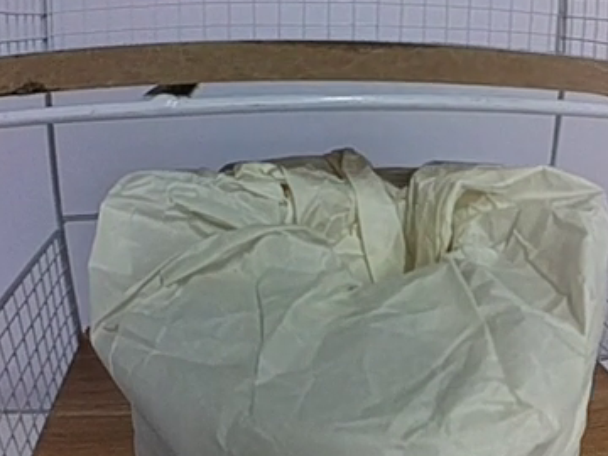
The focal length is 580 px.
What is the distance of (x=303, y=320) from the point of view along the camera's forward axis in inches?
3.02

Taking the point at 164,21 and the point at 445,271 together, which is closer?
the point at 445,271

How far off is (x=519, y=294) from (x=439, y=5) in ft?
1.81

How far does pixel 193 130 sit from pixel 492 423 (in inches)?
21.61

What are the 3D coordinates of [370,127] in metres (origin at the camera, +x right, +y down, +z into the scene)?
(0.069, -0.106, 0.595)

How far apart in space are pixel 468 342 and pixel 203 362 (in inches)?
1.33

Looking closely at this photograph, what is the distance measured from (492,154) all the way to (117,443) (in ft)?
1.70

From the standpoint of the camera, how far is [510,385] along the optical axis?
0.06 metres

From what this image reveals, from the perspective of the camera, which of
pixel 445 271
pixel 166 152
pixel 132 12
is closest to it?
pixel 445 271

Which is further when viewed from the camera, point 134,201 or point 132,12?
point 132,12

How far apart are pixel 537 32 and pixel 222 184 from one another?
1.926ft

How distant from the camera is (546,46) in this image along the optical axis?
586mm

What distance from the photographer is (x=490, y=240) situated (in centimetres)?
9.5

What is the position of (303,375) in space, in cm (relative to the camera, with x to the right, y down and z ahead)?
(0.0, 1.7, 6.7)

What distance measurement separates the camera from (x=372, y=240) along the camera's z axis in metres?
0.11

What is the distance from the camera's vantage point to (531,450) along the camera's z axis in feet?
0.19

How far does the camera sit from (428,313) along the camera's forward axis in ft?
0.24

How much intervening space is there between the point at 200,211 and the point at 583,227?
64 millimetres

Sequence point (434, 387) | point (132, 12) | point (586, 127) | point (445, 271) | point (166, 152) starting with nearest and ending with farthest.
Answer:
point (434, 387) → point (445, 271) → point (132, 12) → point (166, 152) → point (586, 127)

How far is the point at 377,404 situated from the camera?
0.199 feet

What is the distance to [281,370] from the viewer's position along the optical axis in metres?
0.07

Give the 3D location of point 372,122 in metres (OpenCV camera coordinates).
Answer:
(0.071, -0.111, 0.593)

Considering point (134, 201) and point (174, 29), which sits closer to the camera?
point (134, 201)
